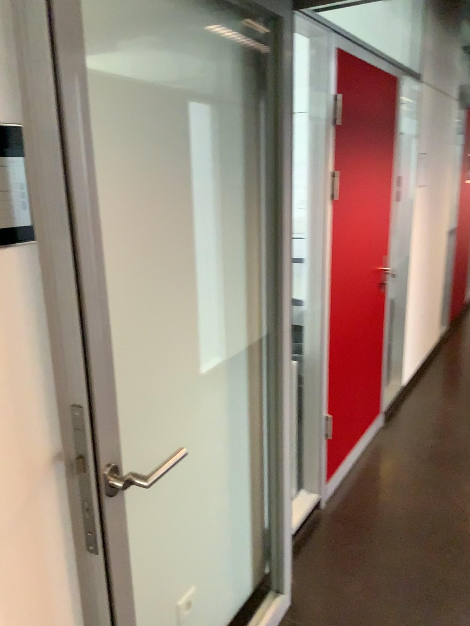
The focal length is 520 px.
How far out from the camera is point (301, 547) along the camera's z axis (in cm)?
228

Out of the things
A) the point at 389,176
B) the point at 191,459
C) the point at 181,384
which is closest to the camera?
the point at 181,384

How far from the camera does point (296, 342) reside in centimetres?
211

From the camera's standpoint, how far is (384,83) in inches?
110

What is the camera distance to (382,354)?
345cm

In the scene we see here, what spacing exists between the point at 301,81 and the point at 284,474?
58.8 inches

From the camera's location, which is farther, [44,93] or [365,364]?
[365,364]

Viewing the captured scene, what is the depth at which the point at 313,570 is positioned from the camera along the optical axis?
216cm

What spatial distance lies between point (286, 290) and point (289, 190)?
12.8 inches

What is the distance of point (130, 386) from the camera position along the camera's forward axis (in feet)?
4.22

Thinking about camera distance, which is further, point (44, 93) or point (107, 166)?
point (107, 166)

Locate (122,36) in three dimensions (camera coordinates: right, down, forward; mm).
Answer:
(-243, -586, 1132)

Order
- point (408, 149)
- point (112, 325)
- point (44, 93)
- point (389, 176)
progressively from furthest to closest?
1. point (408, 149)
2. point (389, 176)
3. point (112, 325)
4. point (44, 93)

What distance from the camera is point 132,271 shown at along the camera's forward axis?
1243 millimetres

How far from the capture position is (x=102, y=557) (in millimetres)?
1054

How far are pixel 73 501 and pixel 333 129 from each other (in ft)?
5.94

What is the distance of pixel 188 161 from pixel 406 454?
2.35 m

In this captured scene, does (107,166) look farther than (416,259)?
No

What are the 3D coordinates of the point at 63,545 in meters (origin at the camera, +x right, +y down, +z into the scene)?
(-0.38, 0.54, 1.17)

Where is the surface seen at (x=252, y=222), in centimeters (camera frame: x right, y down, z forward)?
(6, -28, 172)

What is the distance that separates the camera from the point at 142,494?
4.39 feet

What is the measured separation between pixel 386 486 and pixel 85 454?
2.15m

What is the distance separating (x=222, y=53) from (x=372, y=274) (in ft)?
5.84
